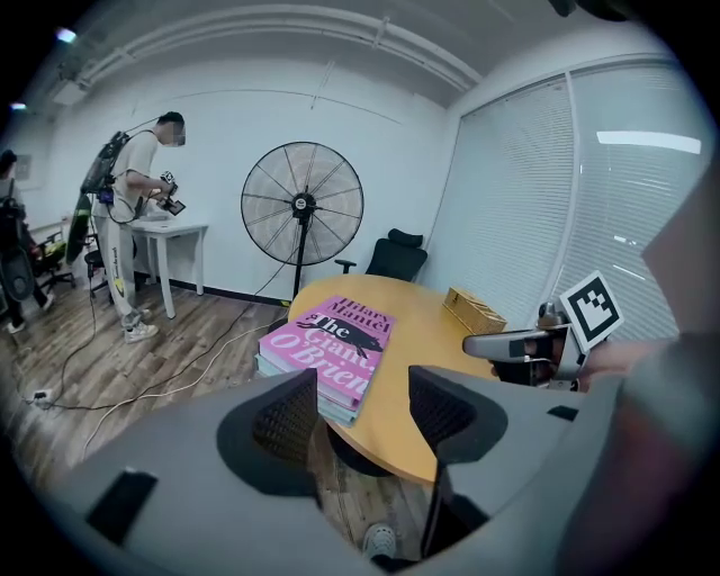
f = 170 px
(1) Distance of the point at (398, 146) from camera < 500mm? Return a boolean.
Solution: False
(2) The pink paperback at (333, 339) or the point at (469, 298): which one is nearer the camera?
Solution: pink paperback at (333, 339)
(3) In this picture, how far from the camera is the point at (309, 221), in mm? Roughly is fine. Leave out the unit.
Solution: 1030
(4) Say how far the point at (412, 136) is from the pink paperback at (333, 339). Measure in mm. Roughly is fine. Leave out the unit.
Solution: 1903
